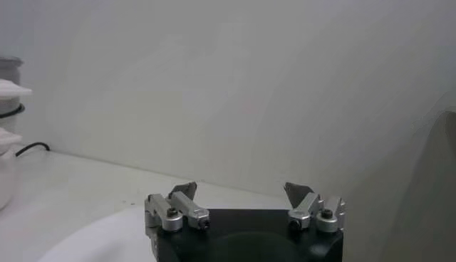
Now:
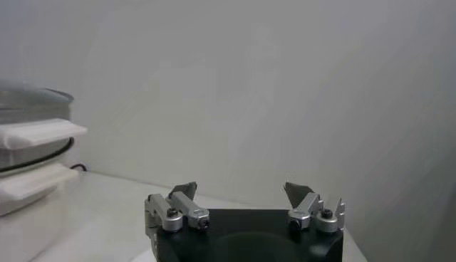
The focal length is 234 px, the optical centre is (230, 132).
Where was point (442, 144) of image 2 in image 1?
[406, 125]
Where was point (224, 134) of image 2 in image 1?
[194, 112]
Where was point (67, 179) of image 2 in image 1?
[8, 143]
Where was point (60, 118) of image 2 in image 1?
[4, 79]
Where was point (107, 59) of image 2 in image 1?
[73, 33]
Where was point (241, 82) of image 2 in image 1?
[212, 59]
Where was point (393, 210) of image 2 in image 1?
[360, 190]
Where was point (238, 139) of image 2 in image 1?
[208, 118]
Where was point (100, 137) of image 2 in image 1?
[66, 115]
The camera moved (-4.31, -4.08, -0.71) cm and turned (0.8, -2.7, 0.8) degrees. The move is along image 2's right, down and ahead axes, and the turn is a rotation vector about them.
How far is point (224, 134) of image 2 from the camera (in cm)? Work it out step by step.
In image 1: (194, 112)
Lens distortion: small
With the camera's turn undone = (194, 112) rotated by (-0.8, 2.7, -0.8) degrees = (205, 116)
Shift in x = 205 - 224 = -19 px
Pixels from centre = 205 - 230 = -25 px
Depth = (focal length * move right - pixels from centre * move ahead) / shift = (234 * (-4.31) - (-25) * (-0.71)) / (-19) = (-1008.54 - 17.75) / (-19) = -1026.29 / (-19) = 54.0 cm
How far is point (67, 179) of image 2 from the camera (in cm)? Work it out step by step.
In image 1: (8, 143)
Lens distortion: small
With the camera's turn undone = (8, 143) rotated by (-0.8, 2.7, -0.8) degrees = (28, 149)
Shift in x = 28 - 67 = -39 px
Pixels from centre = 28 - 230 = -202 px
Depth = (focal length * move right - pixels from centre * move ahead) / shift = (234 * (-4.31) - (-202) * (-0.71)) / (-39) = (-1008.54 - 143.42) / (-39) = -1151.96 / (-39) = 29.5 cm
